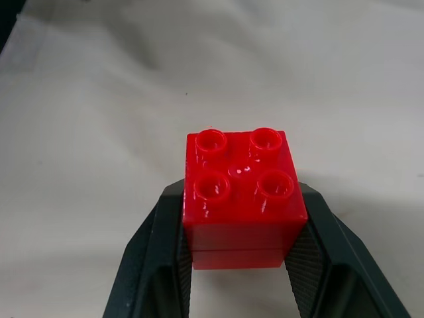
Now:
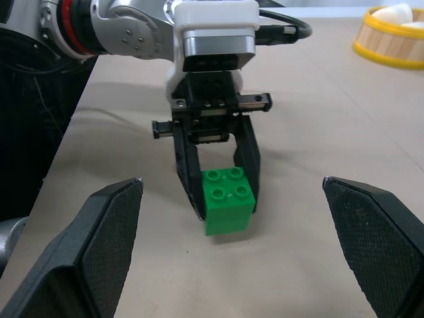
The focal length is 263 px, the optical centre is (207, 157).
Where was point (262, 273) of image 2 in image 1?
[307, 126]
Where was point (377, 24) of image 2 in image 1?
out of view
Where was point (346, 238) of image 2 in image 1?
on the gripper
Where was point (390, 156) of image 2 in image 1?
out of view
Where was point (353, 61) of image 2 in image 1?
out of view
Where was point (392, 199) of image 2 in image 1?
on the gripper
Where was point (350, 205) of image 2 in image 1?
on the gripper
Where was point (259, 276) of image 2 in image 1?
[303, 130]
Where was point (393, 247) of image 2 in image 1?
on the gripper
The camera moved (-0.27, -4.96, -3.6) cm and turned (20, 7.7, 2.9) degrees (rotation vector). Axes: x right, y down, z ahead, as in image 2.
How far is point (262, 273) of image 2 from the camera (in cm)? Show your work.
Same point in image 1: (307, 126)
Lens distortion: small
With the camera's turn undone = (307, 126) rotated by (-20, -7.7, -2.9) degrees = (270, 214)
Disparity in y = 214 - 273 = -59 px
Pixels from centre = 214 - 157 = 57 px
Depth = (focal length × move down - pixels from centre × move ahead) / disparity = (263 × (-4.96) - 57 × (-3.6)) / (-59) = (-1304.48 - (-205.2)) / (-59) = -1099.28 / (-59) = 18.6 cm
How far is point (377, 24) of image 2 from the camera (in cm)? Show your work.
Same point in image 1: out of view, so can't triangulate
Depth ≈ 46.1 cm
